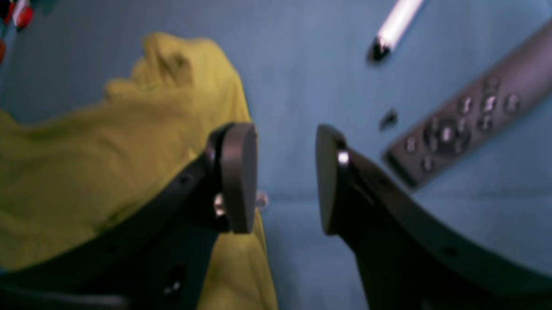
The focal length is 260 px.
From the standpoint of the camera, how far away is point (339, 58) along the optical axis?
244mm

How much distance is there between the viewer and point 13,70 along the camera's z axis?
48.5cm

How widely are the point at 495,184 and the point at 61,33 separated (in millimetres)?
638

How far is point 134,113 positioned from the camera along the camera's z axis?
317mm

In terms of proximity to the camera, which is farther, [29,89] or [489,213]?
[29,89]

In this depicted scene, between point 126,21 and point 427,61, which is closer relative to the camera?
point 427,61

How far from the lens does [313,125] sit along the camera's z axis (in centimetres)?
24.4

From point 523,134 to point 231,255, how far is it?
25.7 cm

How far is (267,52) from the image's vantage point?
0.277 m

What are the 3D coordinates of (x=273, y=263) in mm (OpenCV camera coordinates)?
(-2, 101, 238)

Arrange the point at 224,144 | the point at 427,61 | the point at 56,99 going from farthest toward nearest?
the point at 56,99, the point at 427,61, the point at 224,144

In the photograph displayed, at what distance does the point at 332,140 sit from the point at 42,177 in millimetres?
443

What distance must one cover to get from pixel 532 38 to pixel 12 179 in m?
0.631

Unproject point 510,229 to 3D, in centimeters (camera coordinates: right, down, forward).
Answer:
(16.9, 5.3, 17.6)

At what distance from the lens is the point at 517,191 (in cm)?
17.7

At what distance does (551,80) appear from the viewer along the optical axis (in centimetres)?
17.2

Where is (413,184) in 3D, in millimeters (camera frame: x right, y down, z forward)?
(112, 24, 203)

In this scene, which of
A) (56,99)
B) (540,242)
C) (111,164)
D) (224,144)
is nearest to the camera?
(224,144)

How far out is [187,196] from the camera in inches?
2.94

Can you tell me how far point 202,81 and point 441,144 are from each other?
23.4 cm

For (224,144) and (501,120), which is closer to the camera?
(224,144)

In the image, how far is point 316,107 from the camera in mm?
246

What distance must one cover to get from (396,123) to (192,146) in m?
0.214
